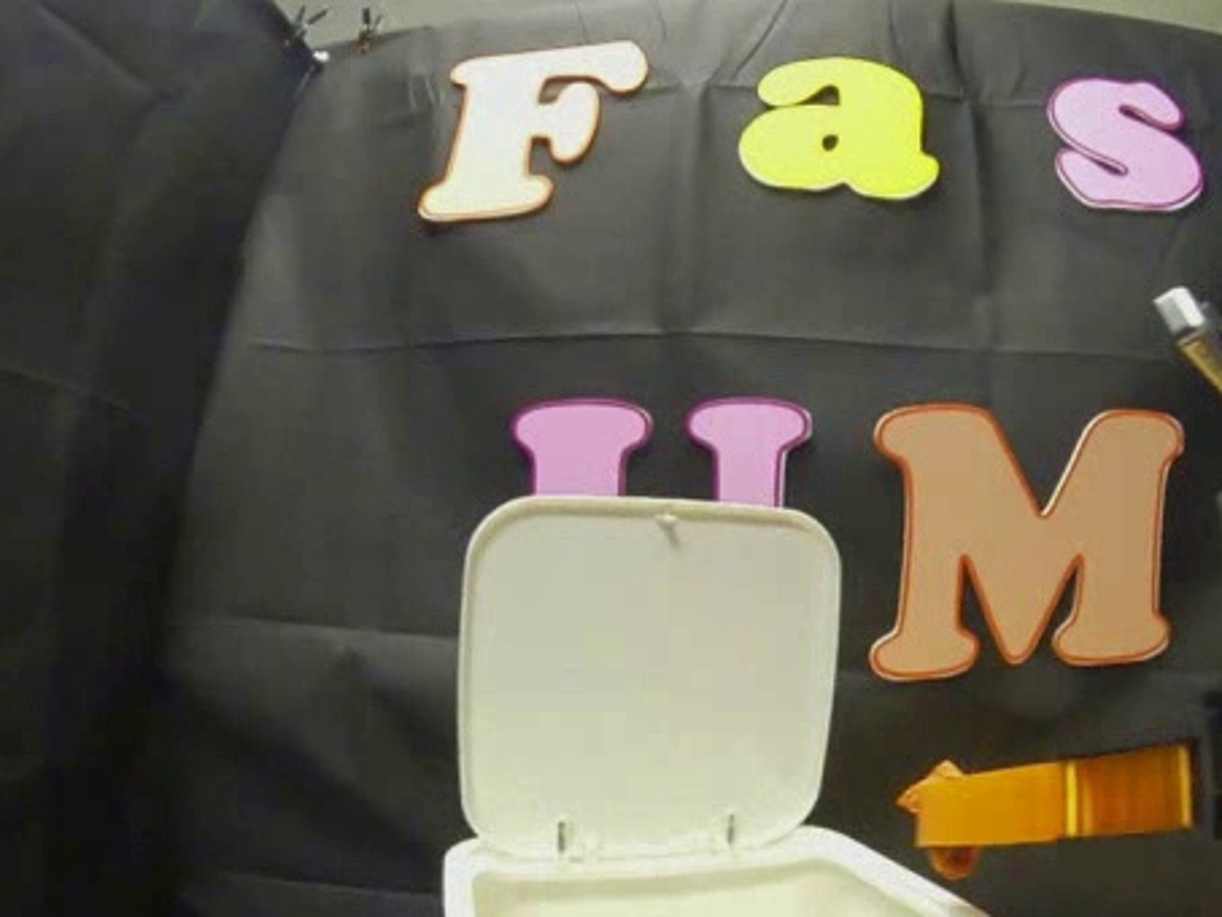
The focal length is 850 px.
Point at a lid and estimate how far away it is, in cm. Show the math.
Location: (651, 605)
Edge pixels: (459, 676), (832, 676)
Apparent size = 832 − 459 = 373 px
Physical size ≈ 18.3 cm
Depth = focal length × physical size ÷ apparent size = 850 × 18.3 ÷ 373 = 41.7 cm
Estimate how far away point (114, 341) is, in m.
0.691
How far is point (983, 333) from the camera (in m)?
0.799
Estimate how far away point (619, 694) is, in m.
0.390
